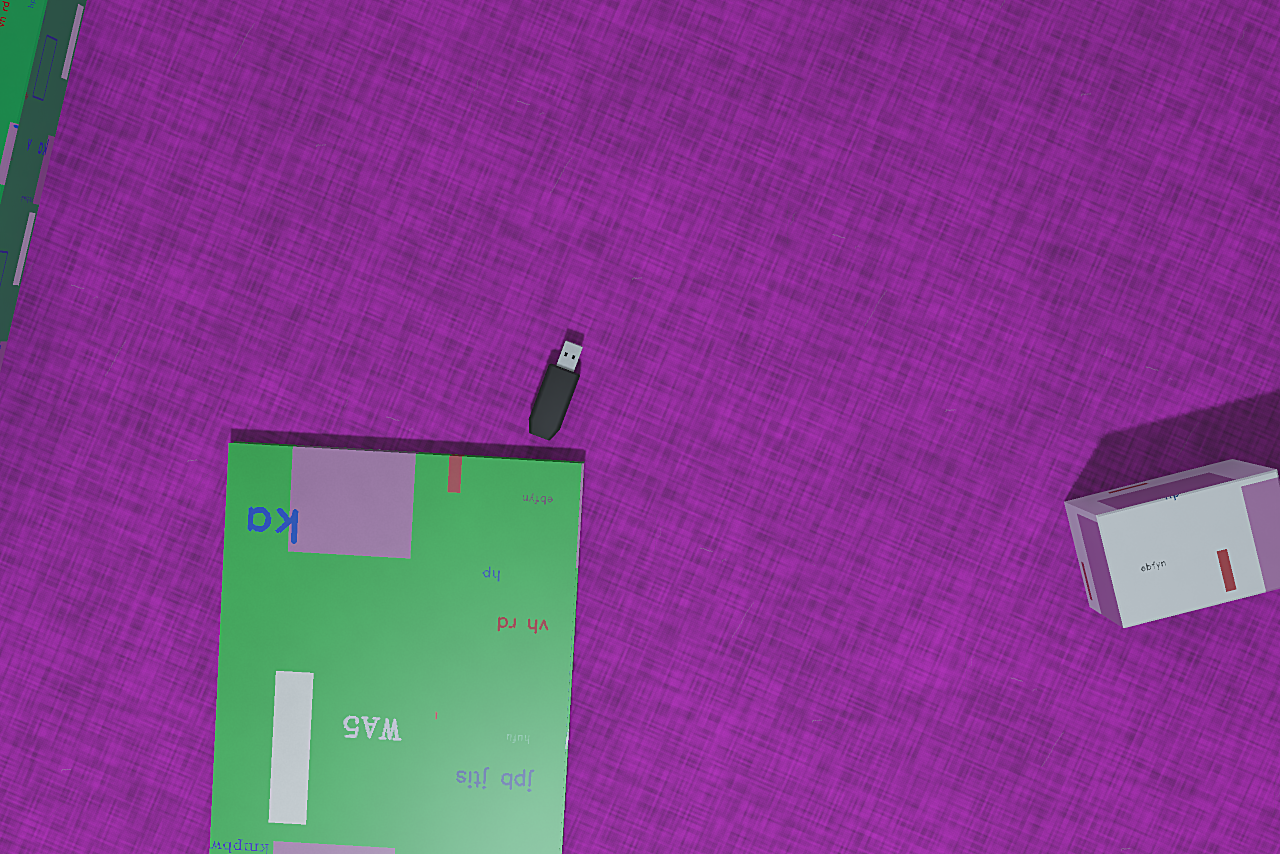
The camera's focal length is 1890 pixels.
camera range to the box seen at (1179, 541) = 784 mm
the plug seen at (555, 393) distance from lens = 828 mm
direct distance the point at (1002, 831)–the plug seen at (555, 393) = 282 mm
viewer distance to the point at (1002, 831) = 852 mm
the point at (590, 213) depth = 837 mm
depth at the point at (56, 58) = 810 mm
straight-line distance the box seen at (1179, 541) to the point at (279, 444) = 390 mm
